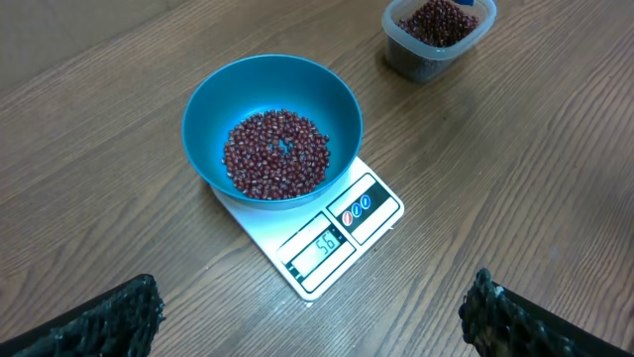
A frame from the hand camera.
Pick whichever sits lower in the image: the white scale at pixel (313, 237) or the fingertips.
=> the fingertips
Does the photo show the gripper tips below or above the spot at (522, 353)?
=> above
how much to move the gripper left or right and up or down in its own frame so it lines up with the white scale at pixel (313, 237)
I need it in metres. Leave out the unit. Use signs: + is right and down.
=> [-0.005, 0.131]
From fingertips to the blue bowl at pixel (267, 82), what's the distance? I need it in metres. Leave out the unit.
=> 0.303
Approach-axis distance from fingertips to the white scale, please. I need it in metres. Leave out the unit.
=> 0.206
